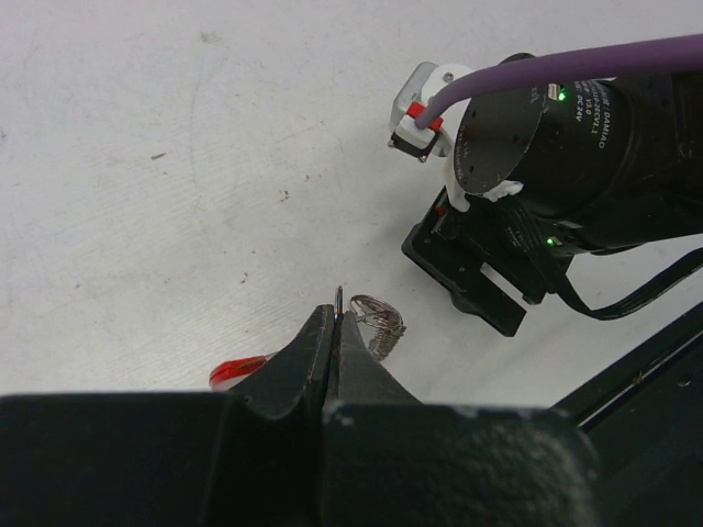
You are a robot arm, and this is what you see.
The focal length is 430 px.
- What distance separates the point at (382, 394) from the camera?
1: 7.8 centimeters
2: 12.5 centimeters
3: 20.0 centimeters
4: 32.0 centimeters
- 1
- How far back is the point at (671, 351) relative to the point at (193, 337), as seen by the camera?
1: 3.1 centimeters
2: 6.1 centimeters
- 2
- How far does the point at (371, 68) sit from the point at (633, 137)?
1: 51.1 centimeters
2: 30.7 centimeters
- 2
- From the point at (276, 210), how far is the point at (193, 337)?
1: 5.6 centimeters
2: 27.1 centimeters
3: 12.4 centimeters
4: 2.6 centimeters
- 3
